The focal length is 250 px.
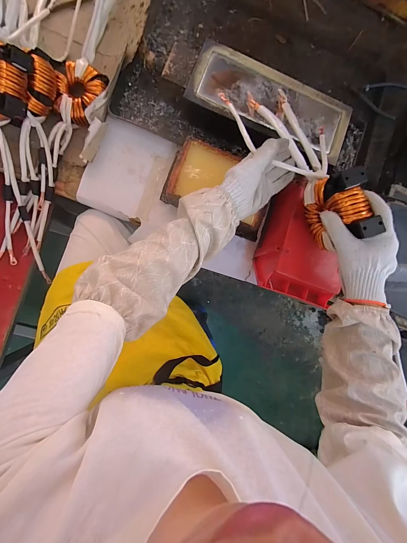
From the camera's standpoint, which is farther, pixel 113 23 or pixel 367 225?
pixel 113 23

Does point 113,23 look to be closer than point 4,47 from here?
No

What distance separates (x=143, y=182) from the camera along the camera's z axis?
1.798ft

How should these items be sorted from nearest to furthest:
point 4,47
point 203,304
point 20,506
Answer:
point 20,506
point 4,47
point 203,304

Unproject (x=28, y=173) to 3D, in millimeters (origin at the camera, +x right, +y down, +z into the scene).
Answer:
(-362, -204, 504)

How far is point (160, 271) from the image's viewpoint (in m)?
0.330

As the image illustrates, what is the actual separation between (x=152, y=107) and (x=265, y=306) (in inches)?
45.29

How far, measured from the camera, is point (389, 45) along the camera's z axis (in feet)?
2.287

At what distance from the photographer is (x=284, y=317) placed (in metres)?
1.470

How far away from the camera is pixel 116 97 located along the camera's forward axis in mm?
535

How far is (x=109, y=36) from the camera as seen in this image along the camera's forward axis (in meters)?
0.557

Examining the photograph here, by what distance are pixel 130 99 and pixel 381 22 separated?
748 millimetres

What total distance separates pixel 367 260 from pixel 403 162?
506 millimetres

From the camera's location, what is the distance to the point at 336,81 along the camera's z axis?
62.8 centimetres

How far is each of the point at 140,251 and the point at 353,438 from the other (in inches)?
13.43

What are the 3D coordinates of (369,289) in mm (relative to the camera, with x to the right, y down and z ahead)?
(232, 24, 360)

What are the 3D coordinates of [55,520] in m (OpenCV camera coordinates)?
(-0.084, 0.142, 0.148)

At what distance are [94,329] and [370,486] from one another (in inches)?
12.44

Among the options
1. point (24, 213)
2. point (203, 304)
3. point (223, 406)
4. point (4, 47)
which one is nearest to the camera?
point (223, 406)

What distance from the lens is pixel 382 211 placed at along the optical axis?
351mm

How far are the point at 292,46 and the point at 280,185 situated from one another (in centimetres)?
45.8

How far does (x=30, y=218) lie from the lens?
0.535 meters

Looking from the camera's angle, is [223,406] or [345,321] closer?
[223,406]
